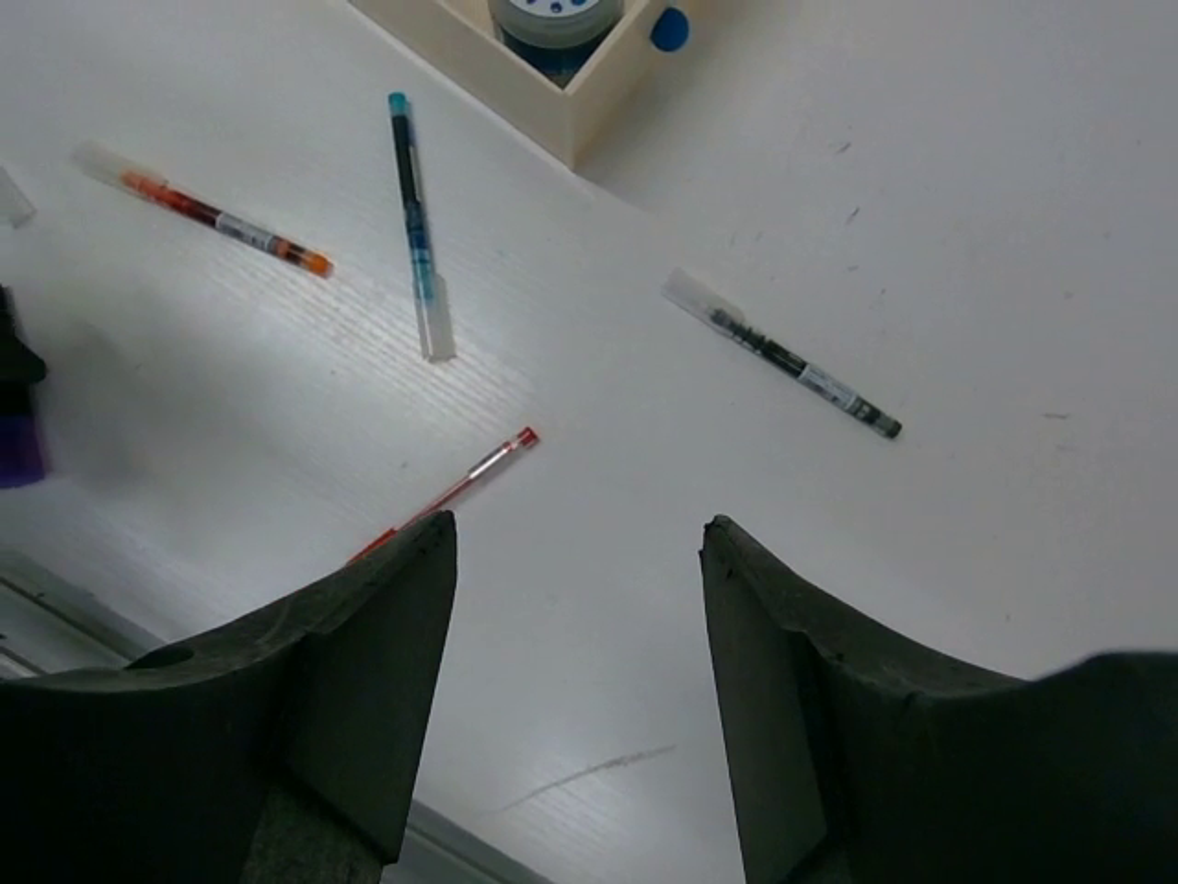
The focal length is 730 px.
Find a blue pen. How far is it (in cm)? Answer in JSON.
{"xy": [418, 229], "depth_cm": 36.9}
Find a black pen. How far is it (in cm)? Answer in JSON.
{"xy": [792, 360], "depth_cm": 36.7}
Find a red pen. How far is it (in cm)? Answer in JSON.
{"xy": [490, 463], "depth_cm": 36.1}
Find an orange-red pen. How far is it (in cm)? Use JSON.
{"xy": [212, 220], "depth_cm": 36.6}
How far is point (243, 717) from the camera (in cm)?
6.4
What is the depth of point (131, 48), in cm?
37.9
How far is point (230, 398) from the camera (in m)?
0.37
